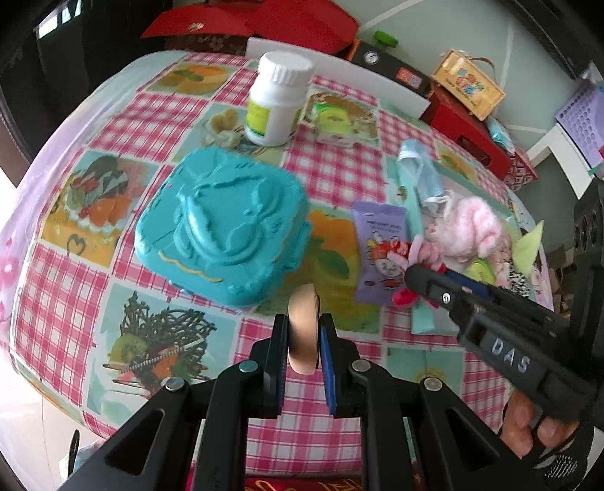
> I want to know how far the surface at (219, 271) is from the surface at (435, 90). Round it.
They're about 69 centimetres apart.
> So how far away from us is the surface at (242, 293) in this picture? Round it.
That's 10 centimetres.
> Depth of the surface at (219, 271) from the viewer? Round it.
10 centimetres or so.
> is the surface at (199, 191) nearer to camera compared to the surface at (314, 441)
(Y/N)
Y
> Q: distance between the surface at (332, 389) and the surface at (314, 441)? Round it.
Best guess: 13 centimetres.
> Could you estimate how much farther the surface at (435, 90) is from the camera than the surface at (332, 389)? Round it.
By about 40 centimetres.
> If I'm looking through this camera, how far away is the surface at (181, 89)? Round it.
Approximately 26 centimetres.
